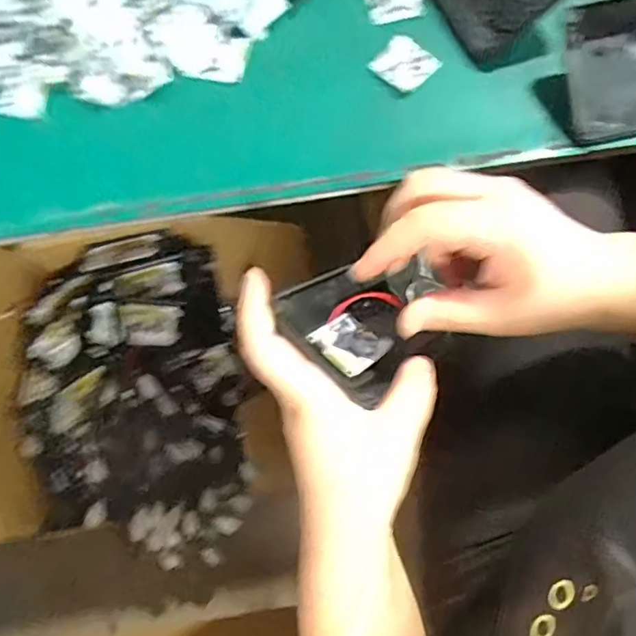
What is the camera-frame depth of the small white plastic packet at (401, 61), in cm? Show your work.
Opposite edges: (388, 42), (430, 79)
Real size parallel to the image plane ≈ 4.1 cm
Size in the image = sqrt((430 - 388)^2 + (79 - 42)^2) = 56 px
Focal length ≈ 530 px
Depth = focal length * real size / size in the image = 530 * 4.1 / 56 = 38.8 cm
